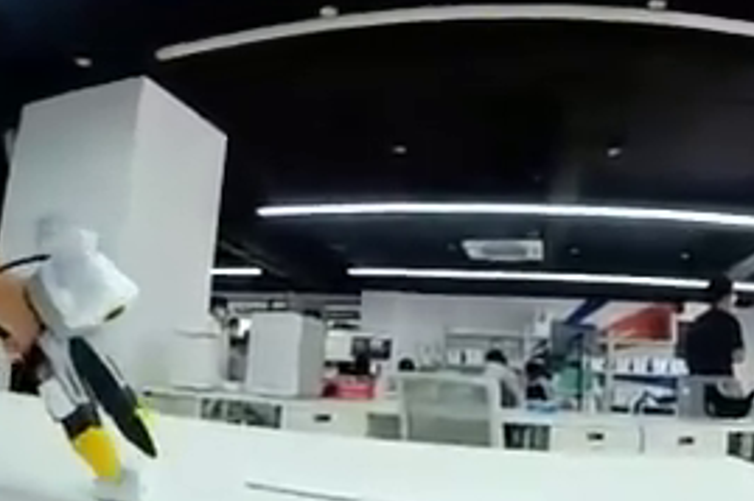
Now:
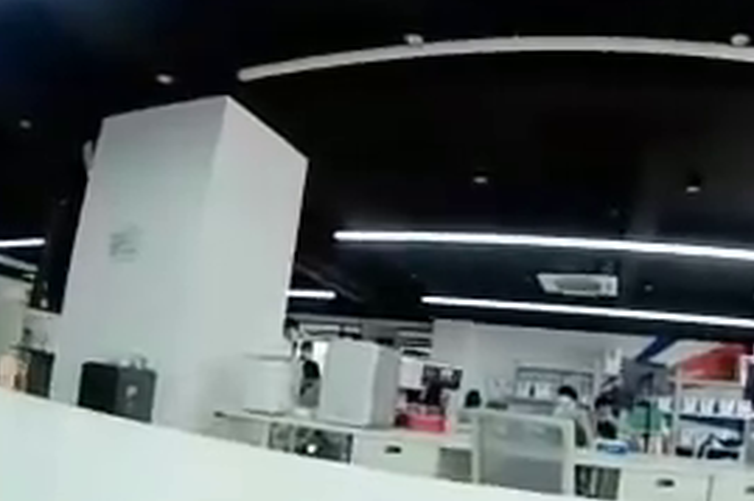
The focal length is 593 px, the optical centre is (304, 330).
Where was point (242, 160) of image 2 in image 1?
[162, 141]
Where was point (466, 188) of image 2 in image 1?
[387, 159]
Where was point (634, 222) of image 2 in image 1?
[557, 187]
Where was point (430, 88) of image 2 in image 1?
[346, 60]
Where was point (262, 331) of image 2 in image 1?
[188, 309]
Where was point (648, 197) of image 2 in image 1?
[571, 162]
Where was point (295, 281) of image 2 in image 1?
[220, 259]
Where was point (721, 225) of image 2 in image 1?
[645, 187]
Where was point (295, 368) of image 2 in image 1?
[223, 344]
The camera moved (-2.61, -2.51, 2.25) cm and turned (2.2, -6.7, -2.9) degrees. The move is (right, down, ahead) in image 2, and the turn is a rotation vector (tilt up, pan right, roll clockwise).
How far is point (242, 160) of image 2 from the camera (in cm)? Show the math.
Match in image 1: (162, 141)
Lens distortion: too large to triangulate
Estimated depth ≈ 361.6 cm
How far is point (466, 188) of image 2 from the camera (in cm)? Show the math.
Match in image 1: (387, 159)
Lens distortion: too large to triangulate
Estimated depth ≈ 448.2 cm
